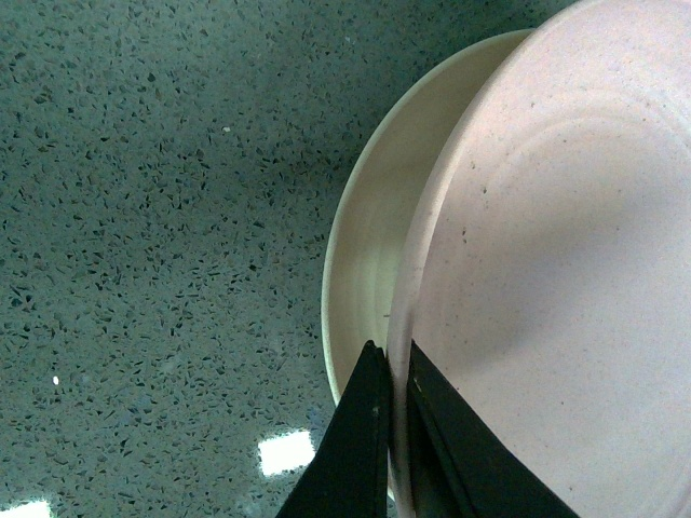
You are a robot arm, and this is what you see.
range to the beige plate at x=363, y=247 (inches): 6.5
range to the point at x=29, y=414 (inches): 5.6
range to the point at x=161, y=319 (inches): 6.1
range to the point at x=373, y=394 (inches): 3.1
